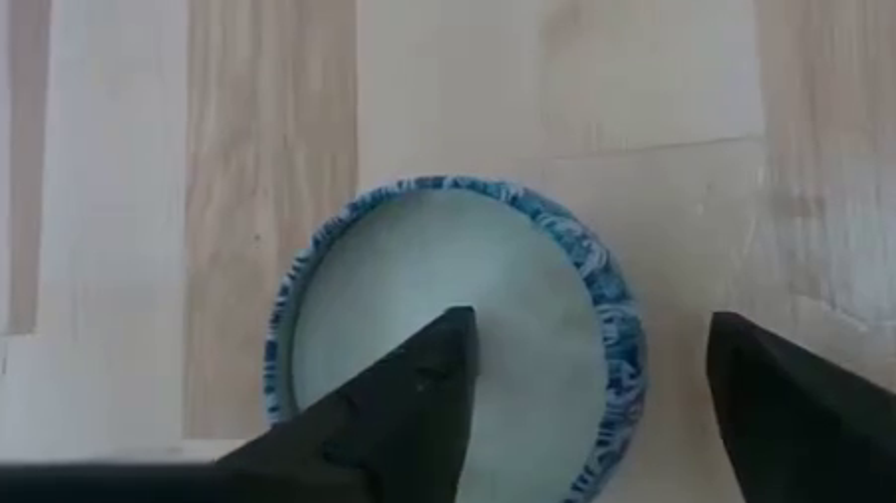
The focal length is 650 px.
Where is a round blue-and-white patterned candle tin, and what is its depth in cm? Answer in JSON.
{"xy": [442, 243], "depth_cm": 10.9}
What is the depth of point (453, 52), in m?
0.14
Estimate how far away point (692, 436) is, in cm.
12.2
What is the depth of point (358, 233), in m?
0.11
